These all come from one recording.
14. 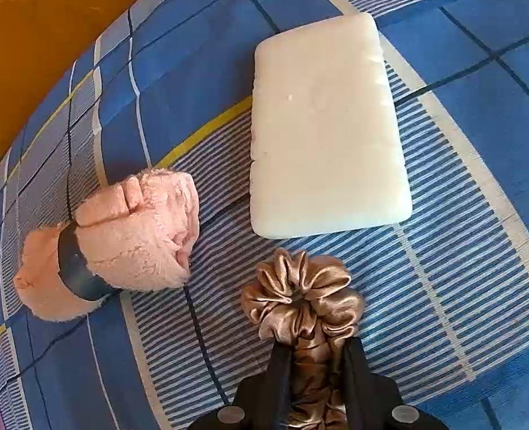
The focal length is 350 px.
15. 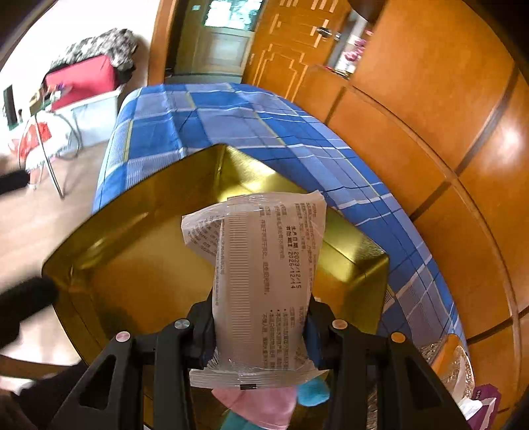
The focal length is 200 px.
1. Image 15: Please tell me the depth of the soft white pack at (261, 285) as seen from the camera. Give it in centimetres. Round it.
Around 9 cm
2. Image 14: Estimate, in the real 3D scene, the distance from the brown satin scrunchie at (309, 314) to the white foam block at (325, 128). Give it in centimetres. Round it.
Around 7 cm
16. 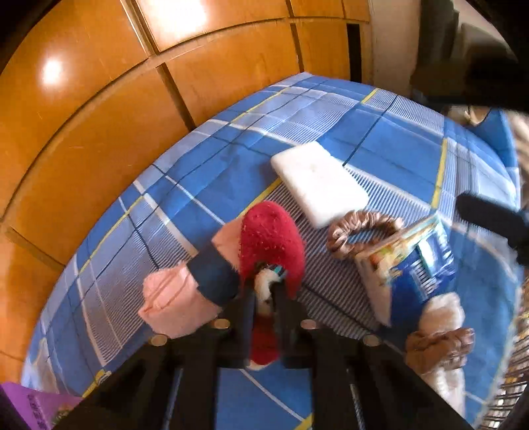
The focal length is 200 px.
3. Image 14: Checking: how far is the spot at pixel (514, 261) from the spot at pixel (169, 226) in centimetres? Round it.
Around 14 cm
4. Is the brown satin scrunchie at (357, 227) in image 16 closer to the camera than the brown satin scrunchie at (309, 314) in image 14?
Nope
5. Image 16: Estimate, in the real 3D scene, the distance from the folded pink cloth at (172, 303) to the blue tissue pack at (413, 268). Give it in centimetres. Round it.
Around 16 cm
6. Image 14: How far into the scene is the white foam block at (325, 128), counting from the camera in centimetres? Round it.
Around 13 cm
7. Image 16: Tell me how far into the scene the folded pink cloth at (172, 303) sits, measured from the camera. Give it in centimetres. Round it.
Around 12 cm
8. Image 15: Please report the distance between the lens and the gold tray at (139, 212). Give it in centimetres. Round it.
Around 21 cm
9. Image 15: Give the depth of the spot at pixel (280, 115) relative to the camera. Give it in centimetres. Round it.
Around 50 cm
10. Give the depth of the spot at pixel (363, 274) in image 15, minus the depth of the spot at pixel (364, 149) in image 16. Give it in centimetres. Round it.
5 cm
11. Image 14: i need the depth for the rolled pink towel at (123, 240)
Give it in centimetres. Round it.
Around 15 cm
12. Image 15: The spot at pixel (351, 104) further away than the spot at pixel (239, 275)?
Yep
